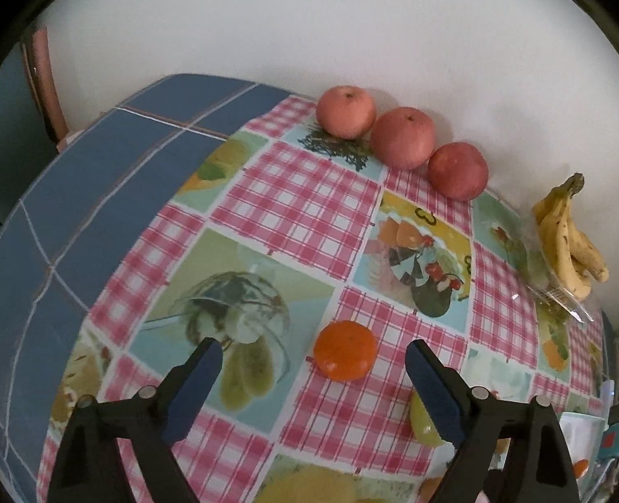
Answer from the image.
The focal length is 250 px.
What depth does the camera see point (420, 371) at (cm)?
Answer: 8.5 cm.
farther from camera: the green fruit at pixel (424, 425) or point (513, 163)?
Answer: Point (513, 163).
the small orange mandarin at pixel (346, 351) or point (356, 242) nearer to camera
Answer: The small orange mandarin at pixel (346, 351).
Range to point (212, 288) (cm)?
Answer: 16.8 cm.
